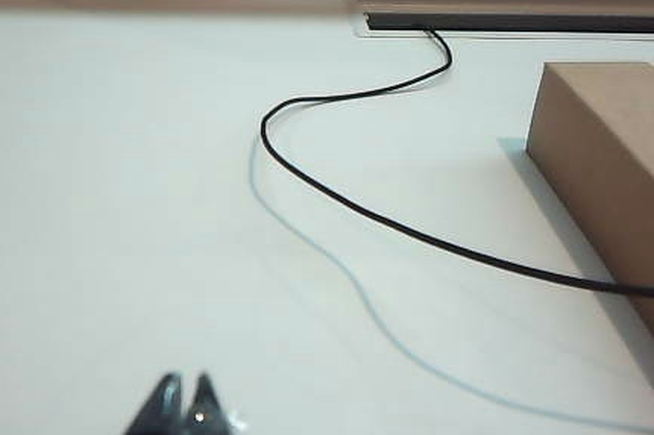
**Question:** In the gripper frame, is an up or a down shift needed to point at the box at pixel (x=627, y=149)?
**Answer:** down

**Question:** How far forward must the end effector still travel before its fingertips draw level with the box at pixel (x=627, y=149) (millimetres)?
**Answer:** 232

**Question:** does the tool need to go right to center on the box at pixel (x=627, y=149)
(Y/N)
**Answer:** Y

